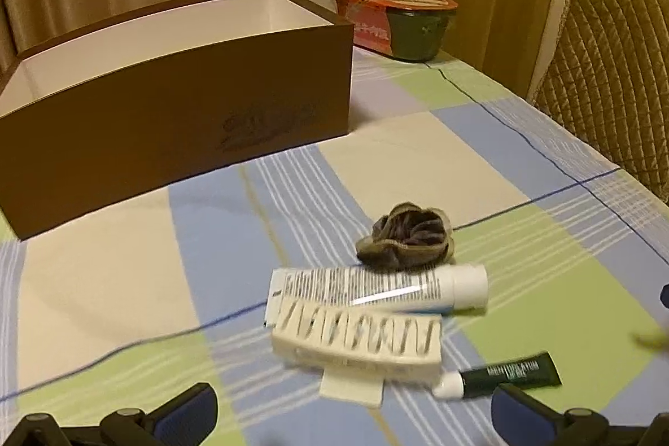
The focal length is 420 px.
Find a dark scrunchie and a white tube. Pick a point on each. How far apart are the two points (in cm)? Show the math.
Dark scrunchie: pixel (407, 236), depth ≈ 26.1 cm
White tube: pixel (381, 289), depth ≈ 25.5 cm
Difference across the image ≈ 3.7 cm
Depth difference = 26.1 - 25.5 = 0.6 cm
Total distance = √(difference across the image² + depth difference²) = √(3.7² + 0.6²) = 3.7 cm
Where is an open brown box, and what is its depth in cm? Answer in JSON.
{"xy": [167, 123], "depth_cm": 30.0}
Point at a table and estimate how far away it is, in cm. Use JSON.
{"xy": [82, 275], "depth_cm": 27.4}
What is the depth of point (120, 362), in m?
0.23
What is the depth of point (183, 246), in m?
0.30
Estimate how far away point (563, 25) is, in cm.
71.9
